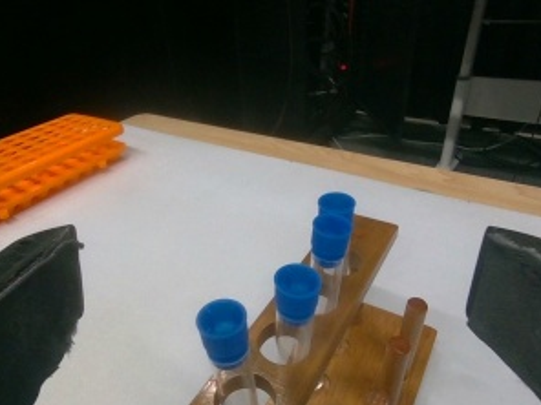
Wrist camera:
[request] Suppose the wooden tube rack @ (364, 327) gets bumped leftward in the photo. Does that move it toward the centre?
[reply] Yes.
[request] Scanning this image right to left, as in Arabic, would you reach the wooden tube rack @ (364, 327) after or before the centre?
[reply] Before.
